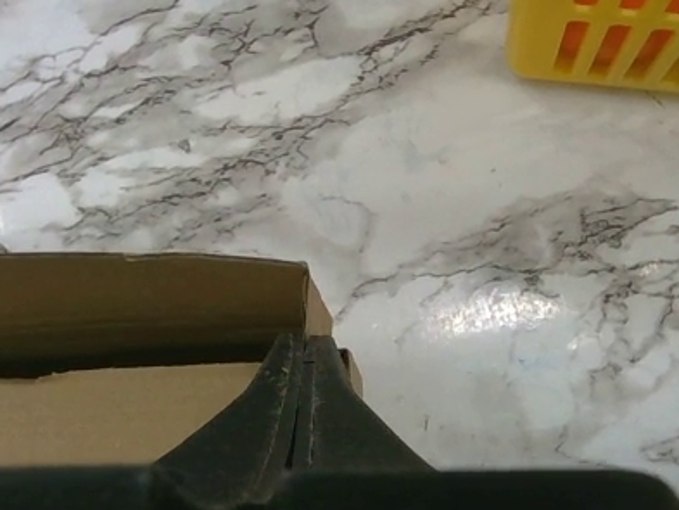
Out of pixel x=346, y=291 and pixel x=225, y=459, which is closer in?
pixel x=225, y=459
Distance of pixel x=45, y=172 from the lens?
11.9 inches
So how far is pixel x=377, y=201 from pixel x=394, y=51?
2.8 inches
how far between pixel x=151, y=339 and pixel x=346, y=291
4.2 inches
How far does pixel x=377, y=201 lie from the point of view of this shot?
11.3 inches
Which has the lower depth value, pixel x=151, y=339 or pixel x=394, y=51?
pixel x=151, y=339
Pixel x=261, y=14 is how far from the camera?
12.3 inches
